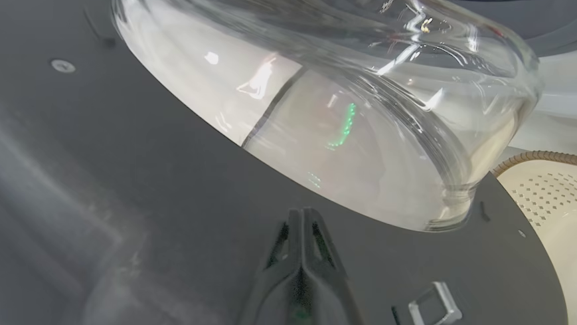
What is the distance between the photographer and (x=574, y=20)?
0.225m

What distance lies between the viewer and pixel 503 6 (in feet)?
0.998

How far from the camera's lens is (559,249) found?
1.540 ft

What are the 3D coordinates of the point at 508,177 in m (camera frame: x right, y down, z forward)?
(0.312, 0.022, 0.461)

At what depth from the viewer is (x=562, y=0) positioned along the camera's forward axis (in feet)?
0.820

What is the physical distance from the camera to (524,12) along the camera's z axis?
0.282 metres

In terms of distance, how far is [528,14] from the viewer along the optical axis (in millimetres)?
277

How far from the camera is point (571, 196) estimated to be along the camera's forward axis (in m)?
0.464

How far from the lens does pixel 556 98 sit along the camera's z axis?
0.326 m

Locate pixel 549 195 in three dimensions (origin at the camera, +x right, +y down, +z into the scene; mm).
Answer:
(387, 49, 477)

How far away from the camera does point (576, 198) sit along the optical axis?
0.461 meters
